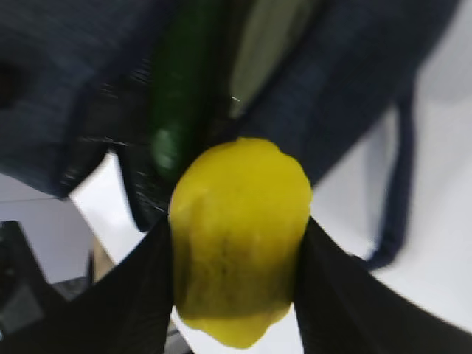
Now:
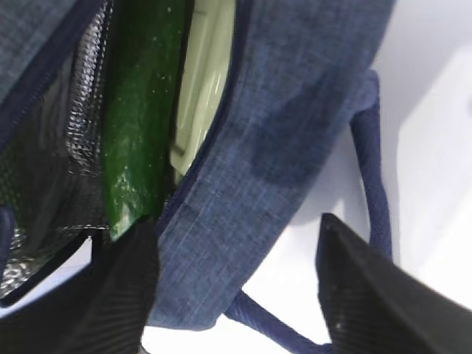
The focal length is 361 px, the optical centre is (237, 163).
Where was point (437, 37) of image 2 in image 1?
out of view
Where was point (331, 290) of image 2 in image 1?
on the gripper
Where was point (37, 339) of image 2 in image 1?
on the gripper
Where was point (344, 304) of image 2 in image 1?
on the gripper
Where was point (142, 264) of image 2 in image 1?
on the gripper
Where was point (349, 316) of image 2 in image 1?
on the gripper
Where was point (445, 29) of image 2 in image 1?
out of view
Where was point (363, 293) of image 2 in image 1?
on the gripper
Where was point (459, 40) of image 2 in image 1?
out of view
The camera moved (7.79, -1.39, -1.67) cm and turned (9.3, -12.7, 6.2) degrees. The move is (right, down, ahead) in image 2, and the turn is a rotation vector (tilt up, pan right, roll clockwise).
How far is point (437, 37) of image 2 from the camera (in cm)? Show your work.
Same point in image 1: out of view, so can't triangulate
Depth ≈ 18.0 cm
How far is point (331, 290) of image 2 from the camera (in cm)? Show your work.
Same point in image 1: it moves with the camera, so can't triangulate
Depth ≈ 10.2 cm
